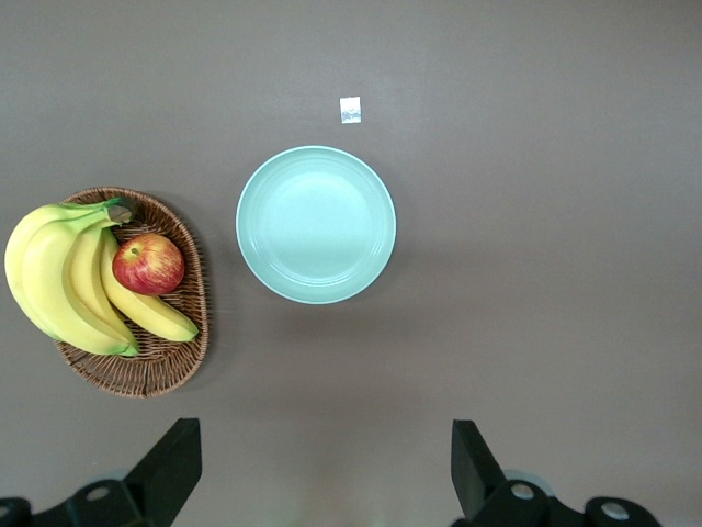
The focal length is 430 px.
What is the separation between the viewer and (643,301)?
0.574 metres

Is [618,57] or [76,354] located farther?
[76,354]

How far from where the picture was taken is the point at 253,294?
57.2 cm

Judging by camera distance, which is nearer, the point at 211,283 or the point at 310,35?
the point at 310,35

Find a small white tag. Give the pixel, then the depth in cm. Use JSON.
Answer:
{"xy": [351, 110], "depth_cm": 51.6}

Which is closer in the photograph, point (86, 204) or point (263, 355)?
point (86, 204)

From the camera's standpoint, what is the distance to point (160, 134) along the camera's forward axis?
52.3 centimetres

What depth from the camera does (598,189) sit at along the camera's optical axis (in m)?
0.538

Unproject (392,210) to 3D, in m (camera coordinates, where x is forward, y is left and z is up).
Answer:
(0.520, -0.046, 0.071)

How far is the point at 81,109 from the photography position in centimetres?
51.7

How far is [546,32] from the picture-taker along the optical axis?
49.5cm

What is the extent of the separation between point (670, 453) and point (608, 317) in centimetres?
24.6

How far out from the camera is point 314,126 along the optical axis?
52.1cm

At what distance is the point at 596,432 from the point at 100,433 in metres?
0.732

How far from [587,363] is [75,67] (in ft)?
2.520

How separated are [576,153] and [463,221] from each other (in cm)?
16.2

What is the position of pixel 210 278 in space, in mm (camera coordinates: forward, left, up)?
(566, 193, -13)

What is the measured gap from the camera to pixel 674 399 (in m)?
0.607
